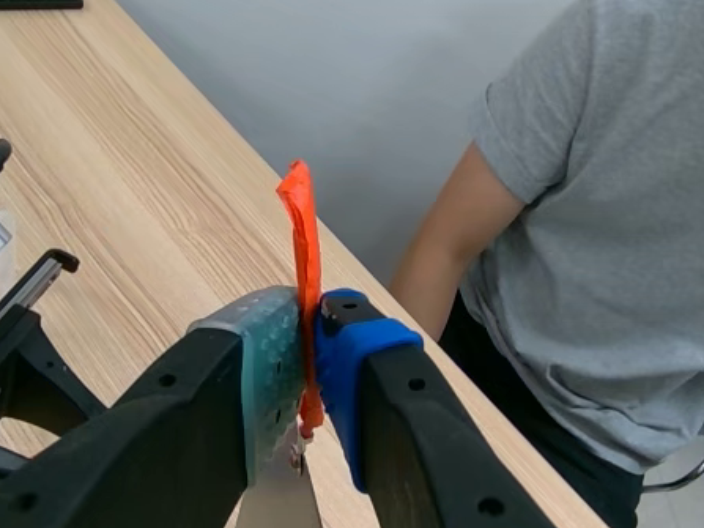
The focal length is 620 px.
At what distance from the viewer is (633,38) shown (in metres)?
0.610

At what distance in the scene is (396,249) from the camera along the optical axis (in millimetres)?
1193

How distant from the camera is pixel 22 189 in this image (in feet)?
1.730

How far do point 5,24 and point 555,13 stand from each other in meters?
0.690

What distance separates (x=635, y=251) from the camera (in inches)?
26.61

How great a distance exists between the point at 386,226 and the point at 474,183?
0.450 m

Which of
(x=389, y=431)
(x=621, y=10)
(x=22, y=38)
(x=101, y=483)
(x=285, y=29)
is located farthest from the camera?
(x=285, y=29)

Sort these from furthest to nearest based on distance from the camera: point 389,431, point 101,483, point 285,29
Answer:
point 285,29 → point 389,431 → point 101,483

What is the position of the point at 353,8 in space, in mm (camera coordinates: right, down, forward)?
(3, -354, 875)

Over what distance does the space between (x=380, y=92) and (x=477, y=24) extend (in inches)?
6.80

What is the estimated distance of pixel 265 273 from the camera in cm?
55.8

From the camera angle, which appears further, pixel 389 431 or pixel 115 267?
pixel 115 267

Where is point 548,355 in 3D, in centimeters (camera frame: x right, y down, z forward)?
(23.8, 11.0, 73.2)

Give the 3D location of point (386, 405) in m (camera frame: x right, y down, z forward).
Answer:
(0.005, 0.021, 0.088)

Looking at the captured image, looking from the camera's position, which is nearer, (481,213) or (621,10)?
(621,10)

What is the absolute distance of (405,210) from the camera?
1.123 m

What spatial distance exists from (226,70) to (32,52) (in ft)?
1.071

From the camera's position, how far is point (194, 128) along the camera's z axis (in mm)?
661

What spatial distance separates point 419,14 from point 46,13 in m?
0.475

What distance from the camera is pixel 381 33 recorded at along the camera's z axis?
900 mm

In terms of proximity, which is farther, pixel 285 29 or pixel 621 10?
pixel 285 29

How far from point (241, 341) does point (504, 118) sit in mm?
632

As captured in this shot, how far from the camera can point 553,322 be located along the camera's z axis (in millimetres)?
740
